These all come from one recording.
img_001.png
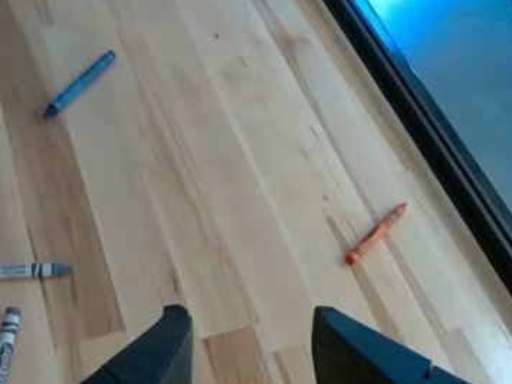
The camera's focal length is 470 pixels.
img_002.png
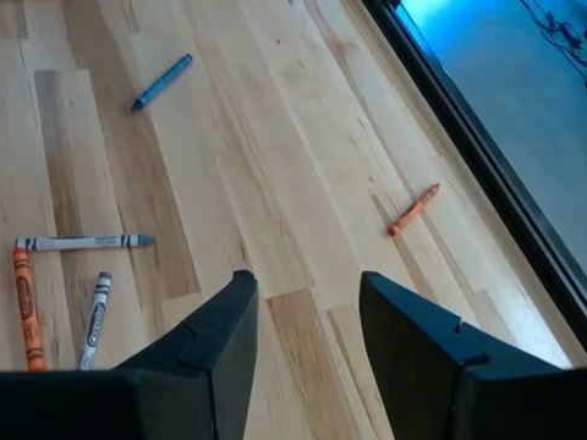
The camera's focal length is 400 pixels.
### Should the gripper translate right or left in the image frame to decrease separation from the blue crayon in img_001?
left

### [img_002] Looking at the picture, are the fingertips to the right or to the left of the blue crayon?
right

